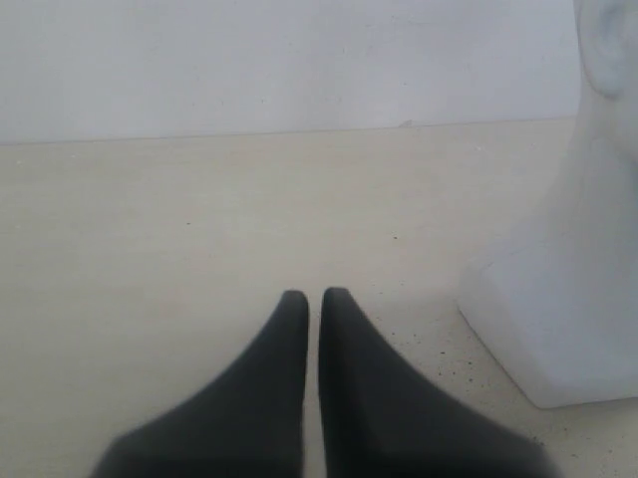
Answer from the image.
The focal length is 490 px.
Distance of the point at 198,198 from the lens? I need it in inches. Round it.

22 inches.

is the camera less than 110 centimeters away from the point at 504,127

Yes.

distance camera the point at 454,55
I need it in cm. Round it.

73 centimeters.

